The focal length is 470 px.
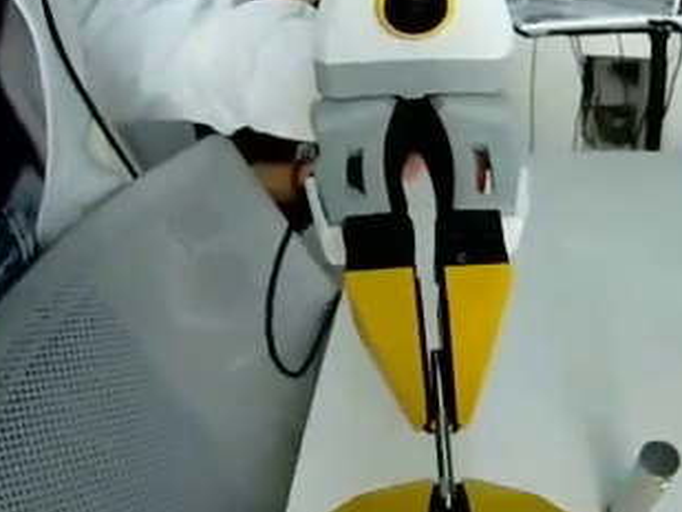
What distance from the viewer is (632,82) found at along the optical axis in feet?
6.106

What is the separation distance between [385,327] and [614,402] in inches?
7.77

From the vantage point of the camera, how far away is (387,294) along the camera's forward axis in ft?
0.431

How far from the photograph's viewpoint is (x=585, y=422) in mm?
231

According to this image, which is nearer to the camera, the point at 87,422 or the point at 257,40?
the point at 87,422

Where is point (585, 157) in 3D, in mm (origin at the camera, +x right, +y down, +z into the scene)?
(299, -126, 516)

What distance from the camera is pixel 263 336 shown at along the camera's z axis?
0.326 meters

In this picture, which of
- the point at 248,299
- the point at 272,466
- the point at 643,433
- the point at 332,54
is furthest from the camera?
the point at 248,299

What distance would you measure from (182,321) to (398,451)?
152mm

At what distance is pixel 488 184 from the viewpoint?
6.10 inches

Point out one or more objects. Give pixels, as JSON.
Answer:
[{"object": "cotter pin", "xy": [440, 438]}, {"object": "mesh chair", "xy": [89, 466]}]

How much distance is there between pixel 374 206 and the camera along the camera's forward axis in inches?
5.93

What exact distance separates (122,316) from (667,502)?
0.314 meters

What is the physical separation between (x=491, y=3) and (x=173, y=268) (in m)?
0.233

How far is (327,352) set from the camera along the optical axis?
33.1cm

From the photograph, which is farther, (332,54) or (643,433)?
(643,433)

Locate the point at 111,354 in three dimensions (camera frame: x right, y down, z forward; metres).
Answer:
(-0.129, 0.052, 0.233)

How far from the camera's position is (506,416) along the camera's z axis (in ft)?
0.826
